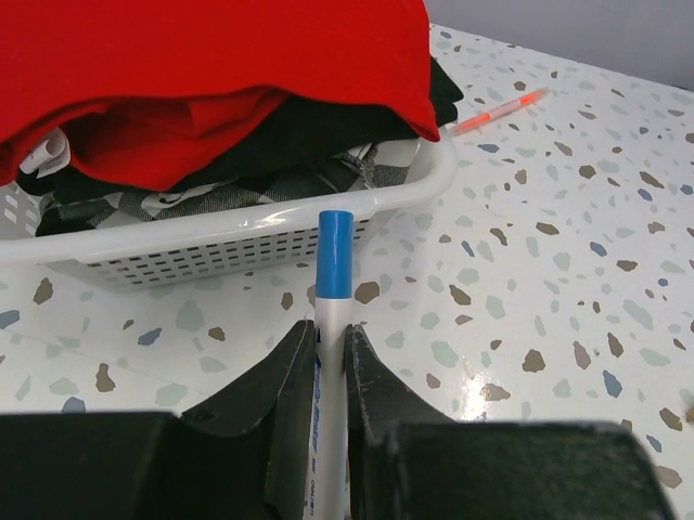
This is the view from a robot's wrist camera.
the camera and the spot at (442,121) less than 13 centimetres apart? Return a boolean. False
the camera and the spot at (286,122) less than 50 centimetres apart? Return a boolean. True
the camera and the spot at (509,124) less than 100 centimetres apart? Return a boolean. True
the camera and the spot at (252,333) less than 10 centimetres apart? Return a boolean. False
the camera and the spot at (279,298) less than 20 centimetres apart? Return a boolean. False
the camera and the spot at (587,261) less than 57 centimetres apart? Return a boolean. True
